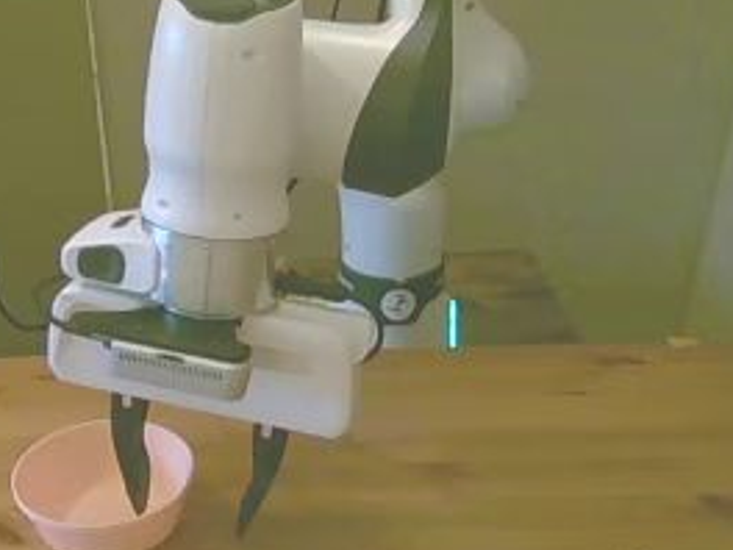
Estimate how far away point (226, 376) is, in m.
0.675
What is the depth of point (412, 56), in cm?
63.5
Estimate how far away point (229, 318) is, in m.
0.651
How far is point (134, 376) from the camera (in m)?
0.694
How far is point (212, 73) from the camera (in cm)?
56.5
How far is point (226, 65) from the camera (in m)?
0.564
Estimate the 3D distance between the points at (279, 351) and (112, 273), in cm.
10.9
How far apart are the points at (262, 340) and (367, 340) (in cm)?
6.3
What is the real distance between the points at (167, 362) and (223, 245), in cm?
10.0
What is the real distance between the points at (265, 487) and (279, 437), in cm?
3.9
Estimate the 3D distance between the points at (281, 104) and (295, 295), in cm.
11.5
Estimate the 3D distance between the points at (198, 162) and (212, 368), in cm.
13.6
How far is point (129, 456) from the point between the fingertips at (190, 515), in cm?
6.1
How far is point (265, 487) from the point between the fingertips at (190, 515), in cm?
6.9
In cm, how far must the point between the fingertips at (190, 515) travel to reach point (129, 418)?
8.5
